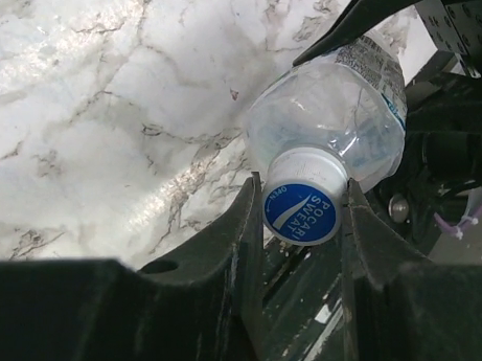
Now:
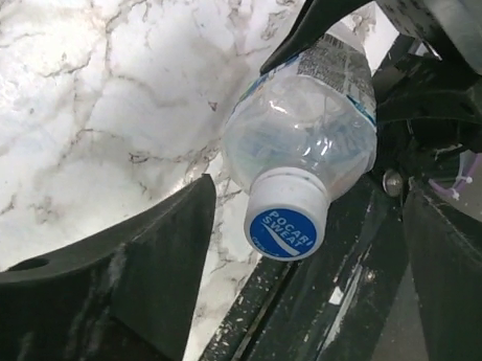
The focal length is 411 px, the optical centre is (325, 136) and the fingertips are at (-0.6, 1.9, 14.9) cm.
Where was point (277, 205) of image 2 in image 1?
[297, 180]
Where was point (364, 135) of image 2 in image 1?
[392, 136]
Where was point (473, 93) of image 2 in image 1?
out of view
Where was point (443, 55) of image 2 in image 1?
out of view
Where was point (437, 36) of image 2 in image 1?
out of view
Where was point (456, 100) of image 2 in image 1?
out of view
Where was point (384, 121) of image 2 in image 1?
[411, 131]
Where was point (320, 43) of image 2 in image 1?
[360, 42]
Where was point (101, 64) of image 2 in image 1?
[133, 31]
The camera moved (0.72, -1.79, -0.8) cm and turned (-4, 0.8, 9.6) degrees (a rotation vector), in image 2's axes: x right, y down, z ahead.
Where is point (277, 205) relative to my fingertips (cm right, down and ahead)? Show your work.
Same point in image 1: (297, 180)
Lens distortion: small
With the camera's turn undone = (297, 180) rotated by (4, -0.8, -9.6) degrees = (297, 156)
Parallax in y = 156 - 205 = -49 px
Pixels from centre = 156 - 136 = 20 px
Depth = (focal length * move down - pixels from centre * move ahead) / parallax = (411 * (-1.79) - 20 * (-0.8)) / (-49) = (-735.69 - (-16)) / (-49) = -719.69 / (-49) = 14.7 cm
Right of the camera = (x - centre x) * depth / focal length = (277 - 325) * 14.7 / 411 = -1.7 cm
Down from the camera = (y - centre y) * depth / focal length = (205 - 136) * 14.7 / 411 = 2.5 cm
From the fingertips = (right, down, depth) - fingertips = (-1.7, 2.5, 14.7) - (-0.6, 1.9, 14.9) = (-1.1, 0.6, -0.2) cm
Between the fingers? yes
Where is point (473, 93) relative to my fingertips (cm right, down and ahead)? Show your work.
Same point in image 1: out of view, so can't triangulate
Depth by eye: about 16.7 cm
Right of the camera = (x - centre x) * depth / focal length = (473 - 325) * 16.7 / 411 = 6.0 cm
Down from the camera = (y - centre y) * depth / focal length = (93 - 136) * 16.7 / 411 = -1.7 cm
From the fingertips = (right, down, depth) - fingertips = (6.0, -1.7, 16.7) - (-0.6, 1.9, 14.9) = (6.6, -3.6, 1.8) cm
Between the fingers? no
